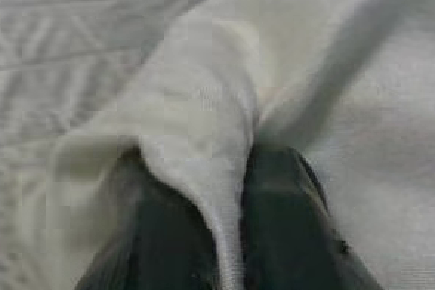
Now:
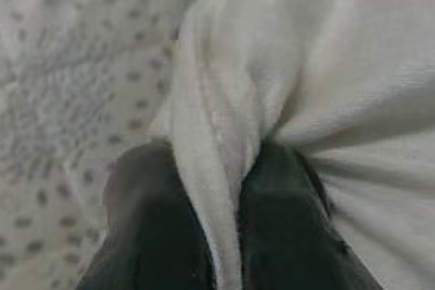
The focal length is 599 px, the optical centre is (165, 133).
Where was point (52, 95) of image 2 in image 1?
out of view
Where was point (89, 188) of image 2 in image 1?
out of view
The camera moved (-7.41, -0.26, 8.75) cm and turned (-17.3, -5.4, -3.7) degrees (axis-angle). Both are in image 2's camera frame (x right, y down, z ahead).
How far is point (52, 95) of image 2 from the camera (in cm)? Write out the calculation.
Same point in image 1: out of view, so can't triangulate
Depth ≈ 34.8 cm
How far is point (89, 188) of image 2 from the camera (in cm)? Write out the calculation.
Same point in image 1: out of view, so can't triangulate
Depth ≈ 33.1 cm
